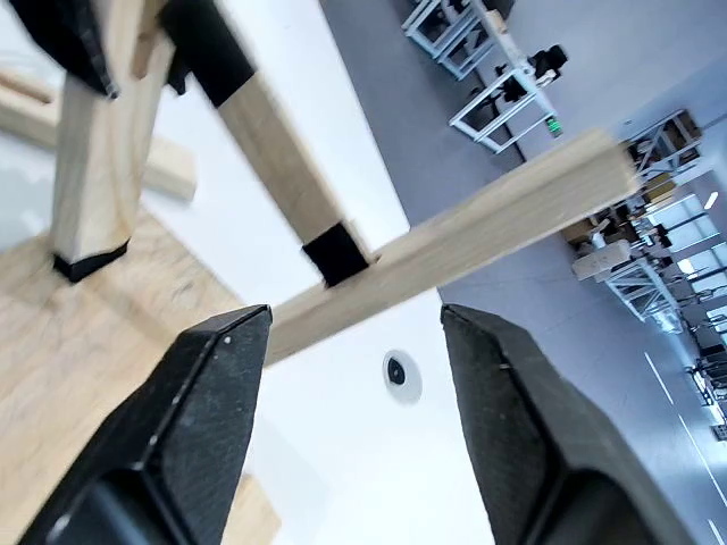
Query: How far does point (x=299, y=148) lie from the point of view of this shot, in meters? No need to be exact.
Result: approx. 0.14 meters
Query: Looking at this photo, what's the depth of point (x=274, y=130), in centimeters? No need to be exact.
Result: approx. 14 centimeters
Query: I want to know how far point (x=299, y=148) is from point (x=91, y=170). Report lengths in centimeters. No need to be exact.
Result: approx. 9 centimeters
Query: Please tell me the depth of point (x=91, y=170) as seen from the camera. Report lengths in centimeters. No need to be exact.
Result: approx. 15 centimeters
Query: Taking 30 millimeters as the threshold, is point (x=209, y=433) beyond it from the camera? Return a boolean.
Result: true
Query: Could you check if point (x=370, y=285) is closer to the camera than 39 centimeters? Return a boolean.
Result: true
